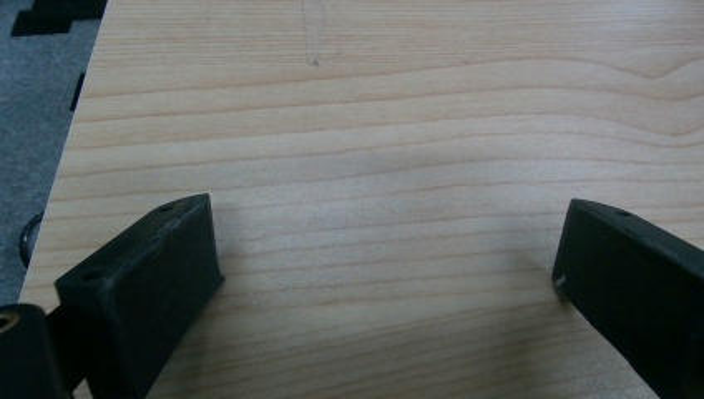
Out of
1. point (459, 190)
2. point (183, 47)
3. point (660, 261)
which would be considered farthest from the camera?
point (183, 47)

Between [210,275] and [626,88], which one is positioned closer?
[210,275]

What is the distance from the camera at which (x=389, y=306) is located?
9.5 centimetres

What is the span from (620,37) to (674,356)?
0.420ft

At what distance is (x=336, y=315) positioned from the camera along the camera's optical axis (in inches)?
3.69

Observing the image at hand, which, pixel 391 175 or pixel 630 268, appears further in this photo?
pixel 391 175

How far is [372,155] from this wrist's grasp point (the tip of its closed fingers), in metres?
0.022

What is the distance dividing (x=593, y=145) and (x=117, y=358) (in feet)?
0.453

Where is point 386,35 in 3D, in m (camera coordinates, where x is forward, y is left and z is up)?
(0.137, -0.013, 0.063)

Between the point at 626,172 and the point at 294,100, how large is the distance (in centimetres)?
11.0

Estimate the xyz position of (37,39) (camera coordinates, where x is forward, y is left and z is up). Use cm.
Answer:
(101.2, 88.9, 45.4)

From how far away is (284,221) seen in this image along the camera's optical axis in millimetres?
105

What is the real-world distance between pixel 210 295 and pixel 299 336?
0.025m

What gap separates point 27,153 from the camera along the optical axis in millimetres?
853

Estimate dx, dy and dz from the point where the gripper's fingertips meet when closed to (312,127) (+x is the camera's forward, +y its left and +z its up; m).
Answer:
(0.005, 0.022, 0.031)

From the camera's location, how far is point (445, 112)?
12.2 cm

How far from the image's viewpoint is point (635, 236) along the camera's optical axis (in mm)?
67

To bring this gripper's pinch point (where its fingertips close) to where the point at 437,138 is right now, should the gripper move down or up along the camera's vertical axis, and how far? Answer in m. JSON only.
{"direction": "up", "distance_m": 0.027}

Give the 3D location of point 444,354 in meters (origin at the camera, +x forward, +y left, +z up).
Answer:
(0.090, -0.023, -0.039)

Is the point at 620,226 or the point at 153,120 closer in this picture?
the point at 620,226

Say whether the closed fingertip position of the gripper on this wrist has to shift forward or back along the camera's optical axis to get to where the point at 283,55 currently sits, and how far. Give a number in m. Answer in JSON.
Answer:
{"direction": "forward", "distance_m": 0.019}

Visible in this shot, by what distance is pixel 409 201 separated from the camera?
10.8 centimetres

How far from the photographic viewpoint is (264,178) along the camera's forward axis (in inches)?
4.35

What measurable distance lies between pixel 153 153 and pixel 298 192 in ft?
0.160

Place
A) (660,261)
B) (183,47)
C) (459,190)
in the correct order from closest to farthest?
(660,261) < (459,190) < (183,47)

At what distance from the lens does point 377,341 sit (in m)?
0.091

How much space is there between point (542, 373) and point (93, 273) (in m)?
0.098
